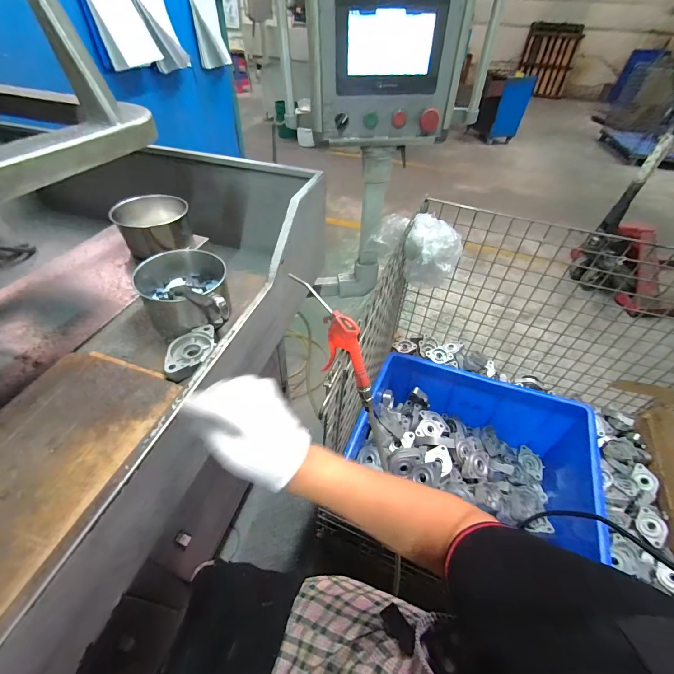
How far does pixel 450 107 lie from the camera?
0.666 metres

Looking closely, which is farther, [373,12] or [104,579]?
[373,12]

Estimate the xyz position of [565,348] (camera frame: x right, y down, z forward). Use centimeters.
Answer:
(83.2, 4.0, 117.2)

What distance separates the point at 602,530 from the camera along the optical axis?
646 mm

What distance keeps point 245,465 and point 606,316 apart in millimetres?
1180

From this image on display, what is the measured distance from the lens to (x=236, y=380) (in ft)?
1.222

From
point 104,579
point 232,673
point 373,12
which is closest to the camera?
point 104,579

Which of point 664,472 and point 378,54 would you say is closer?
point 378,54

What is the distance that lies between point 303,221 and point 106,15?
147.6cm

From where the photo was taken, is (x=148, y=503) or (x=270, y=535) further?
(x=270, y=535)

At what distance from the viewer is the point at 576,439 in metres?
0.879

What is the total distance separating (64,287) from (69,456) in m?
0.392

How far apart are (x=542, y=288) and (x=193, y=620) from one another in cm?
117.4

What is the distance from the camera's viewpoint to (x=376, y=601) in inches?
18.96

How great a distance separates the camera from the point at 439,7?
562 millimetres

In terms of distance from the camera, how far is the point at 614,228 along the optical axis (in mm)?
1731

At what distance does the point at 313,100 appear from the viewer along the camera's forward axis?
2.147ft

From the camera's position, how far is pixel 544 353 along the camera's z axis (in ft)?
3.994

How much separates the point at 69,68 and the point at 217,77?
205.3 centimetres

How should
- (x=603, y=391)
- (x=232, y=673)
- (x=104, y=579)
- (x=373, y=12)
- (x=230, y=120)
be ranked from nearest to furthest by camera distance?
1. (x=104, y=579)
2. (x=232, y=673)
3. (x=373, y=12)
4. (x=603, y=391)
5. (x=230, y=120)

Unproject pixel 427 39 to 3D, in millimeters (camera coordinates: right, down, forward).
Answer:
(164, -539, 586)

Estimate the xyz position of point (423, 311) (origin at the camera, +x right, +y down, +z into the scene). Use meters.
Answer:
(0.341, -0.099, 1.269)

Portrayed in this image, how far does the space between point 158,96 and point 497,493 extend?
2.230 m
